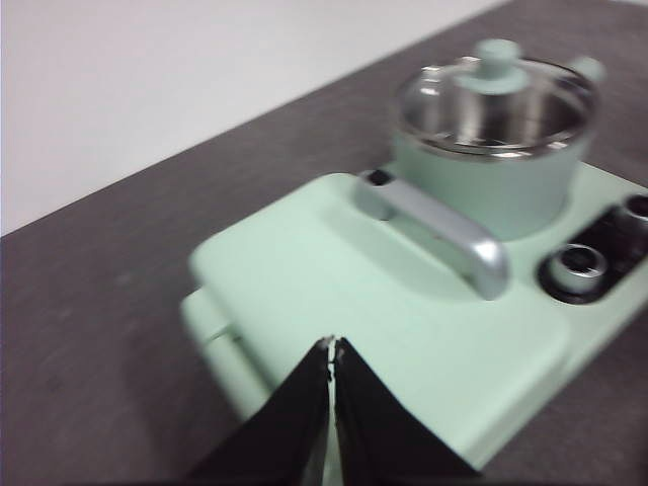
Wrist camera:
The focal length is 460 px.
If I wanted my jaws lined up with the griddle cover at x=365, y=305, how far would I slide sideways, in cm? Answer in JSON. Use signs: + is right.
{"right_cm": 2.2}
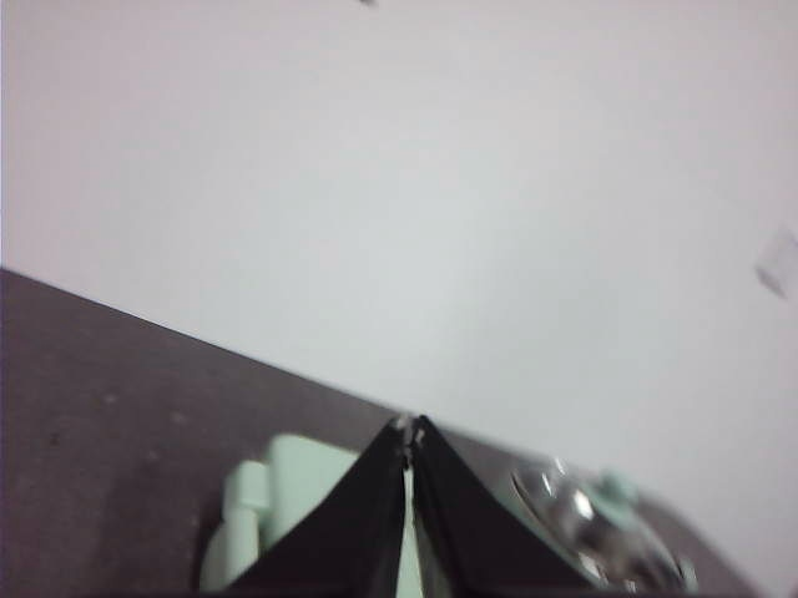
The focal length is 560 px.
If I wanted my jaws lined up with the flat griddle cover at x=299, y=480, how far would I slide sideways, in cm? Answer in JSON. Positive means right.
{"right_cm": -7.9}
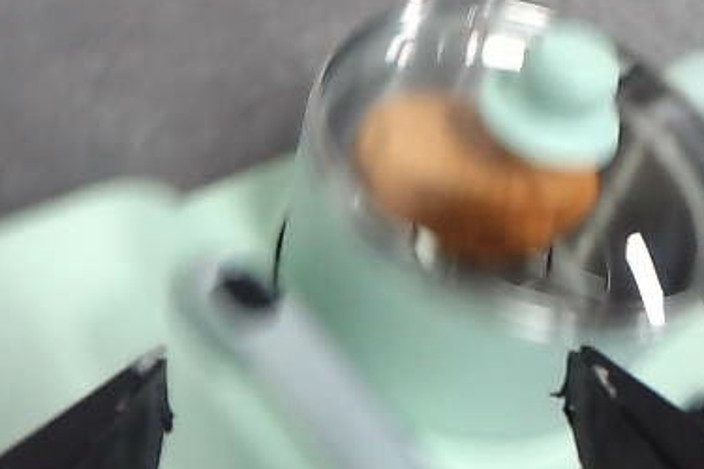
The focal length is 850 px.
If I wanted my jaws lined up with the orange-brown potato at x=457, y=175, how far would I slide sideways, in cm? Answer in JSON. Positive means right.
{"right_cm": 3.0}
